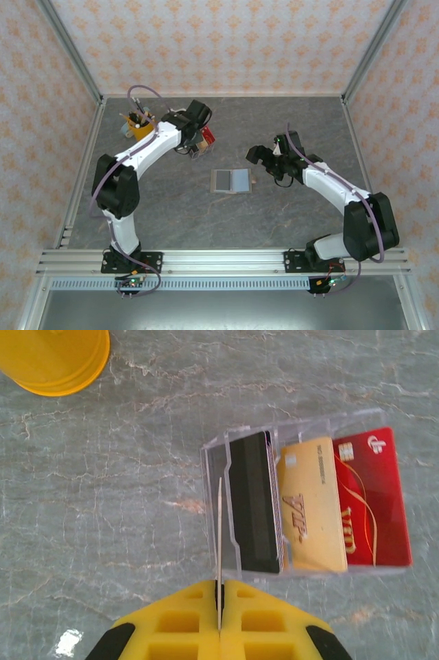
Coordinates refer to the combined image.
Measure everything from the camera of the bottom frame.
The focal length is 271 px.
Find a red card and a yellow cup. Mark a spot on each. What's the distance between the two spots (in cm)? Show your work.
Red card: pixel (374, 496), depth ≈ 16.9 cm
Yellow cup: pixel (58, 358), depth ≈ 18.7 cm
Offset across the image ≈ 23.1 cm
Depth offset = 18.7 - 16.9 = 1.8 cm
Distance = sqrt(offset across the image^2 + depth offset^2) = sqrt(23.1^2 + 1.8^2) = 23.2 cm
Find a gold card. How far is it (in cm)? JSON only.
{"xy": [312, 505], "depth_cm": 17.7}
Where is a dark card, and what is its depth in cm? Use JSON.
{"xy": [254, 502], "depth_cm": 18.7}
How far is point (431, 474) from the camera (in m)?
0.232
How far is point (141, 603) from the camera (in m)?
0.216
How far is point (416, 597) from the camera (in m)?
0.223
